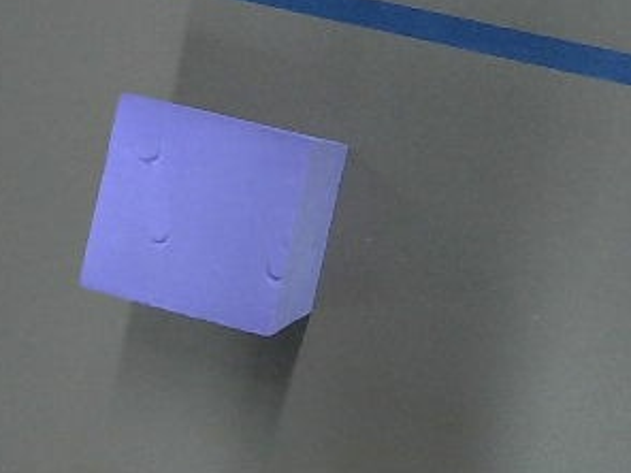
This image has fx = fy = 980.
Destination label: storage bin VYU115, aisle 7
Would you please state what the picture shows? The picture shows a single purple-blue block lying on a grey surface, with a blue line crossing the area above and to the right of it.
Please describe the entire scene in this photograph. A purple-blue block with a few small curved marks on its upper face rests on a plain grey surface, casting soft shadows around it. A strip of blue, resembling tape, runs diagonally across the upper right of the view.
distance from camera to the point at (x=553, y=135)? 0.329 metres
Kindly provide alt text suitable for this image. A violet block on a grey surface near a blue strip.
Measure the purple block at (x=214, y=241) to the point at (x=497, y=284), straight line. 0.103 metres
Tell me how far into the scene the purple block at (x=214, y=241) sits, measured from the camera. 0.294 metres
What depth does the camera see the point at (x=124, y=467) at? 0.368 metres
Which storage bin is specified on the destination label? The specified storage bin is VYU115.
